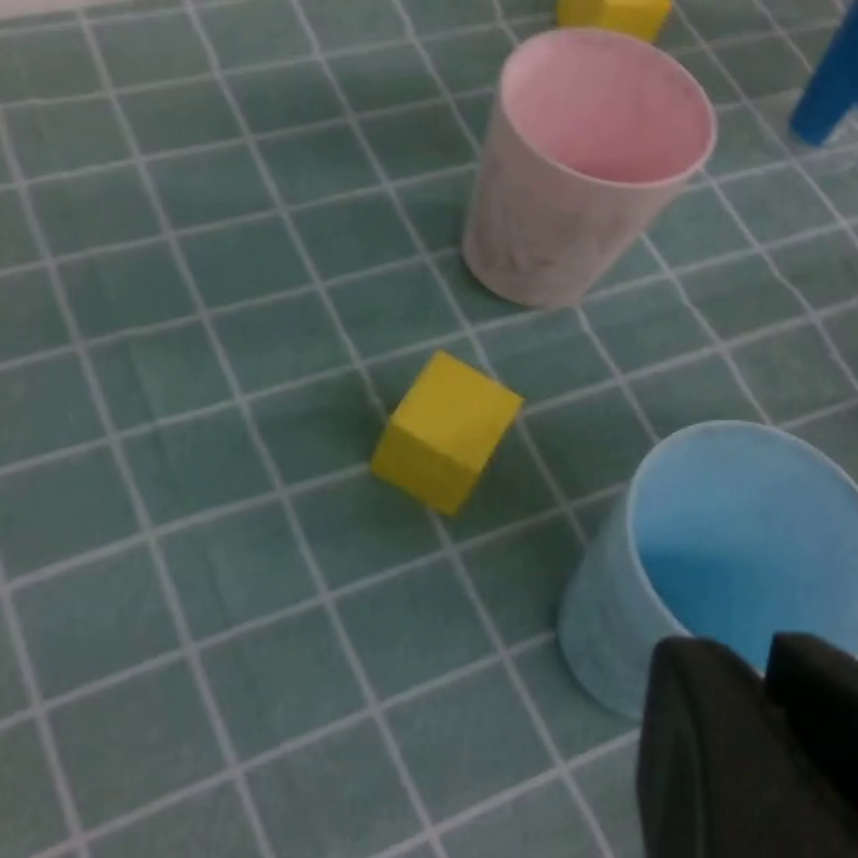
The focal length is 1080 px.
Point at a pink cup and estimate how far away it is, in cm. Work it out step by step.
Pixel: (601, 129)
Edge pixels: (561, 305), (624, 37)
Size in the image = √((624 − 561)² + (305 − 37)²) = 275 px
True size ≈ 10.2 cm
Depth = focal length × true size / size in the image = 1080 × 10.2 / 275 = 40.1 cm
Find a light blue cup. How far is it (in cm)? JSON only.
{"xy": [740, 537], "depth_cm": 33.9}
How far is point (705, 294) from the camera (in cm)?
46.0
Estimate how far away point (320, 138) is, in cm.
46.9
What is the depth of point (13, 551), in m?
0.350
